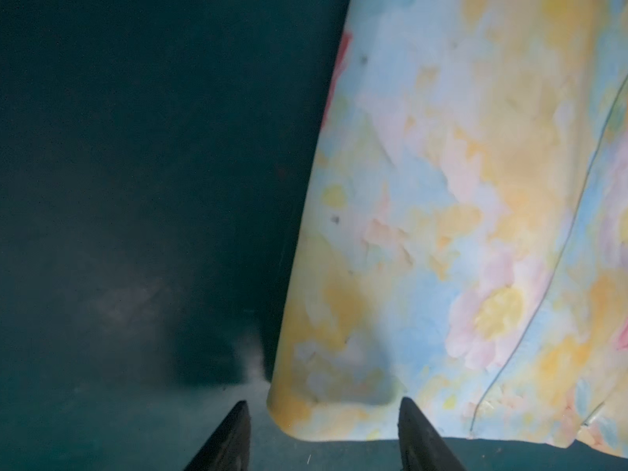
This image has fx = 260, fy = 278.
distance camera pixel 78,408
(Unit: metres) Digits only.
0.094
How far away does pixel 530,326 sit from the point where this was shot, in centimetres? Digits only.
11.3
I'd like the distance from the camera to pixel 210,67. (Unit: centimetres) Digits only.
7.7
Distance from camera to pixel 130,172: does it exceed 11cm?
no
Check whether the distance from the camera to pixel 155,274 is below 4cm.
no
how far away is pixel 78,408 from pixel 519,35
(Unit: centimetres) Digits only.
19.0
